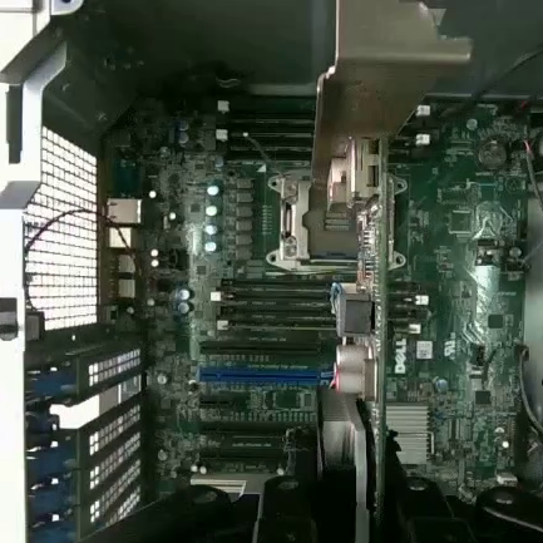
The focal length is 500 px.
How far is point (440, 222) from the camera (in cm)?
36.5
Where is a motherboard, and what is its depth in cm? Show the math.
Pixel: (250, 263)
Opposite edges: (119, 294), (523, 297)
Size in the image = √((523 − 119)² + (297 − 294)²) = 404 px
Physical size ≈ 29.6 cm
Distance = focal length × physical size ÷ size in the image = 500 × 29.6 ÷ 404 = 36.6 cm
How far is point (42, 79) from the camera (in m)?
0.23
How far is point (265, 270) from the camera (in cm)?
36.6
